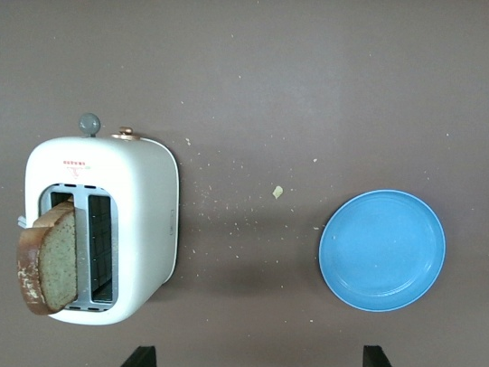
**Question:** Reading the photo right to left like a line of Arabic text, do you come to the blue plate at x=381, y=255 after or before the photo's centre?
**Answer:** before

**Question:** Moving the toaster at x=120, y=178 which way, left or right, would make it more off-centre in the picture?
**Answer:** left

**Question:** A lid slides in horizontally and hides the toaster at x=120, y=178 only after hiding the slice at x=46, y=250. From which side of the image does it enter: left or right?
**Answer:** left

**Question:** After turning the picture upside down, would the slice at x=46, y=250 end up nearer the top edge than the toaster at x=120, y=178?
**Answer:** yes

